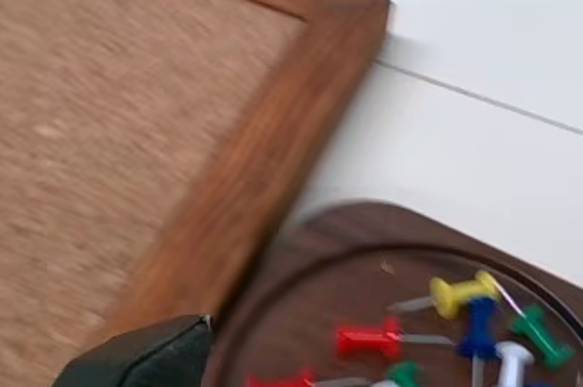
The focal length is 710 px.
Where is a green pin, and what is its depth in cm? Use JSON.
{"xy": [529, 324], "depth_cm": 15.7}
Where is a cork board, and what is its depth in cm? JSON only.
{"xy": [78, 98], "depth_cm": 16.7}
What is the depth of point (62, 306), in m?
0.139
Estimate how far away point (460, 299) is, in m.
0.158
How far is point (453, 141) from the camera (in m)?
0.192
